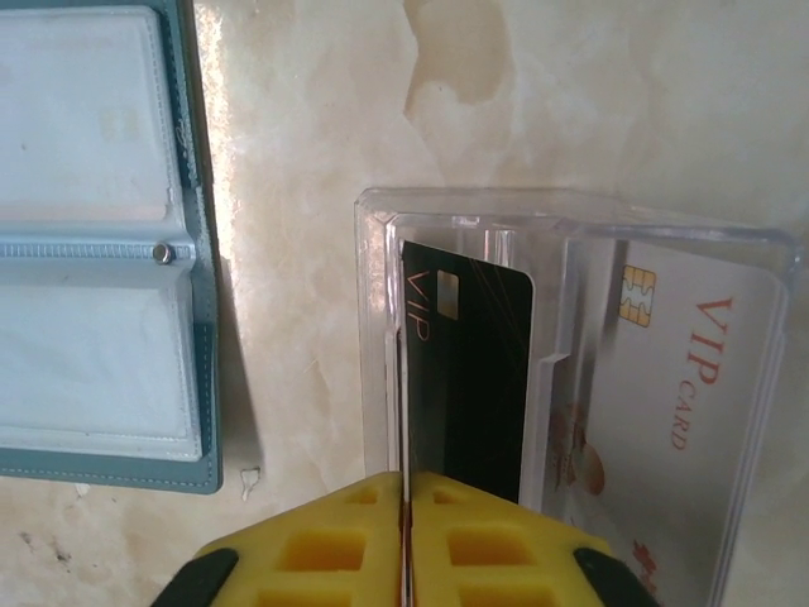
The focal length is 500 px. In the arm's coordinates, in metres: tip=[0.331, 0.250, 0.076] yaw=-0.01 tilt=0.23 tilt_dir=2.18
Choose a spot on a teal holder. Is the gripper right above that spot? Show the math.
Teal holder: at (205, 315)
Where the gripper would land: (434, 366)
Gap right in the picture ≈ -0.072 m
Gap up in the picture ≈ 0.016 m
Picture right, in the arm's axes = (cos(yaw), sin(yaw)) = (cos(-0.01), sin(-0.01)) = (1.000, -0.010)
Picture up, in the arm's axes = (-sin(yaw), cos(yaw)) = (0.010, 1.000)
Move = gap right * picture right + gap up * picture up = -0.072 * (1.000, -0.010) + 0.016 * (0.010, 1.000) = (-0.072, 0.017) m
New position = tip + move = (0.331, 0.250) + (-0.072, 0.017) = (0.259, 0.267) m
Distance to move = sqrt((-0.072)^2 + 0.017^2) = 0.074 m
Lined up (within 0.02 m)? 0.074 >= 0.02, so no
